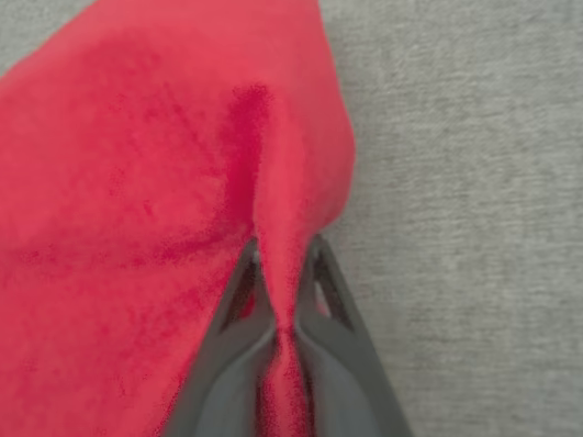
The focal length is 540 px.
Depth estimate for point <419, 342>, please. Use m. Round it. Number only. 0.12
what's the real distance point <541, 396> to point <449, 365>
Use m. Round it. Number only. 0.02
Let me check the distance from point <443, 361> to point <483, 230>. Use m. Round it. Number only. 0.03
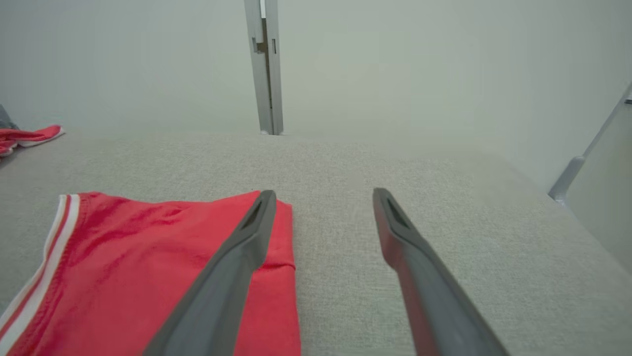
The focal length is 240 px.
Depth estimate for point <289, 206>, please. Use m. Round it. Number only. 0.27
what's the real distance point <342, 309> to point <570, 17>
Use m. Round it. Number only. 0.85
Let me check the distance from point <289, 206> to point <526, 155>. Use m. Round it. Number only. 0.85
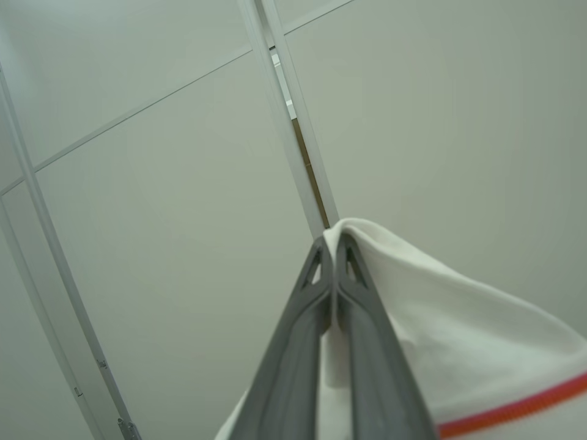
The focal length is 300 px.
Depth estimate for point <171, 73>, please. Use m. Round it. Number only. 0.58
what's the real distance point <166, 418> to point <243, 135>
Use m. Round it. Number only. 0.66
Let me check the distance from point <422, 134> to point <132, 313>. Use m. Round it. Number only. 0.69
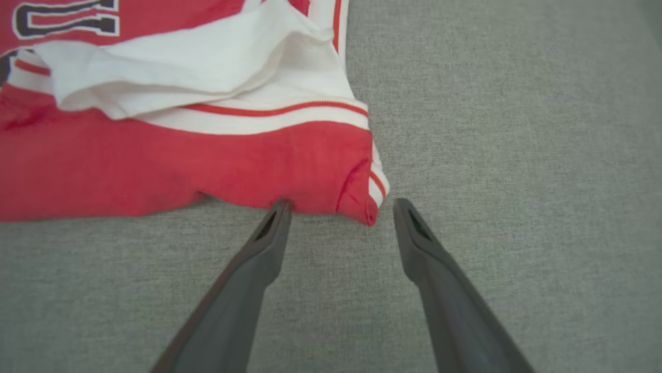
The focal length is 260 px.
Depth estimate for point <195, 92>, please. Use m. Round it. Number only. 0.11
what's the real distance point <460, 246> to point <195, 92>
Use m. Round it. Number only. 0.14
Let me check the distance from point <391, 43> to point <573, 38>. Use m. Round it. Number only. 0.14
